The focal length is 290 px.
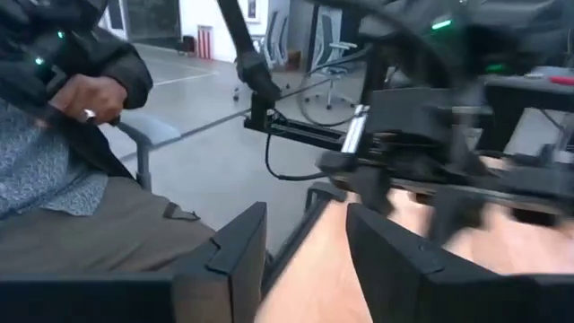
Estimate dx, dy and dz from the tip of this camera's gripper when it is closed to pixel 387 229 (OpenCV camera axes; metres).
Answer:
(0.019, 0.000, -0.027)

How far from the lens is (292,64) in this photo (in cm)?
505.1

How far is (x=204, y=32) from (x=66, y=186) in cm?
548.9

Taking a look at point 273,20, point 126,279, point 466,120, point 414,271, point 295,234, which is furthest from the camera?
point 273,20

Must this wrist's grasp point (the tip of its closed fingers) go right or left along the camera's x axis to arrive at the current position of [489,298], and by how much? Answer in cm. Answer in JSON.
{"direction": "right", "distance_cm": 2.1}

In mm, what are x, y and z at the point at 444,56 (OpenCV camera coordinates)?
(119, -80, 214)

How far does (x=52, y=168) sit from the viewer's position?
0.539 metres

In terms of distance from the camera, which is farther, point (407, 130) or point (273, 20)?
point (273, 20)

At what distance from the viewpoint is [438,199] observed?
215 mm

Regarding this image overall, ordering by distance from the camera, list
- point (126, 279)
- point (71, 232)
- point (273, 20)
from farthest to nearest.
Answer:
point (273, 20) > point (71, 232) > point (126, 279)

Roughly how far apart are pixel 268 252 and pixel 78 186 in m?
0.496

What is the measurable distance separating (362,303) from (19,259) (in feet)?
1.769

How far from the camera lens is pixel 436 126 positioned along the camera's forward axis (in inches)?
8.05

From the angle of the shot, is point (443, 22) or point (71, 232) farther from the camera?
point (71, 232)

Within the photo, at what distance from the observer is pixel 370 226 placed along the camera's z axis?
0.085 m

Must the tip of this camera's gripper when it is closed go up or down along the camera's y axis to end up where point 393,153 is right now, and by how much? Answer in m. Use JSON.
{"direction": "up", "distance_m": 0.026}

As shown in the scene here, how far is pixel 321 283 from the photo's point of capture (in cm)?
31.0

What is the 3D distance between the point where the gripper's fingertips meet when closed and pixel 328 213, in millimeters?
323

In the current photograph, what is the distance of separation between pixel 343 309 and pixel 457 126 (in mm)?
198

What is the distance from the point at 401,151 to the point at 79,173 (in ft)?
2.121

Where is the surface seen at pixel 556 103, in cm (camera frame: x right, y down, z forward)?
(66.0, -14.6, 69.9)

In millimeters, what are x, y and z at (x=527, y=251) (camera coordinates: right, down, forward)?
(322, 116, 380)

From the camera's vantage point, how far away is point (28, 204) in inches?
19.98

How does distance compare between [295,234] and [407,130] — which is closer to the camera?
[407,130]

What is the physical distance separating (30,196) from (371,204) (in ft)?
1.928

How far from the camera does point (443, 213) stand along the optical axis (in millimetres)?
208

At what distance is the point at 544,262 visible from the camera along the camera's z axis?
366mm
